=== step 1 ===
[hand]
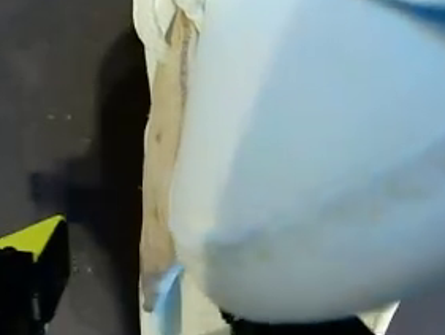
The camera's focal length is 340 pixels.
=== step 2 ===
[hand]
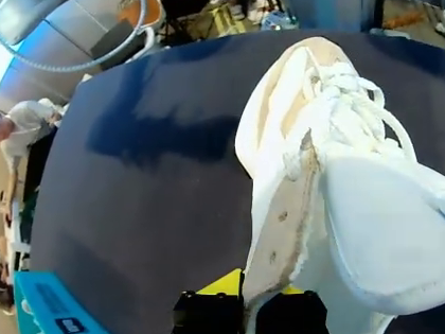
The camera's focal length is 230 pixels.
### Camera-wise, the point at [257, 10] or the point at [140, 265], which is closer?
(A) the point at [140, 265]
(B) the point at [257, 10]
A

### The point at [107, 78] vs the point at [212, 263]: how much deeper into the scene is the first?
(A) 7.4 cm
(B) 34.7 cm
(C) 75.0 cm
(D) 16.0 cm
B

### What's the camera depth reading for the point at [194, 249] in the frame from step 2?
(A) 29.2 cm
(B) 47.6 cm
A

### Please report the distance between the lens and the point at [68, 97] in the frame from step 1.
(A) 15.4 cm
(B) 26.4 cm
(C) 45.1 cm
A

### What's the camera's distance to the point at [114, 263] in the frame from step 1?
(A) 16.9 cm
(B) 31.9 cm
A

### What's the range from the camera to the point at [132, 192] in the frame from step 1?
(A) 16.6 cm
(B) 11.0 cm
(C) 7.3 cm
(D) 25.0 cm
A

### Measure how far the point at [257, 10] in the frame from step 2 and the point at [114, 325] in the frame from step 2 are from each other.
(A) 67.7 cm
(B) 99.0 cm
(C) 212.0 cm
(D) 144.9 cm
C

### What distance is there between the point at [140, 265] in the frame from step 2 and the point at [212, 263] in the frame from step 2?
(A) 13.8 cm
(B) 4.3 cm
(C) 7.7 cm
A

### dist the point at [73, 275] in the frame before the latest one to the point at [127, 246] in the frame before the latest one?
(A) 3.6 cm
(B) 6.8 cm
A

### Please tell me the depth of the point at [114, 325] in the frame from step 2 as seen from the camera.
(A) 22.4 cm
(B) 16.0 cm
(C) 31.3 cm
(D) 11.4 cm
C

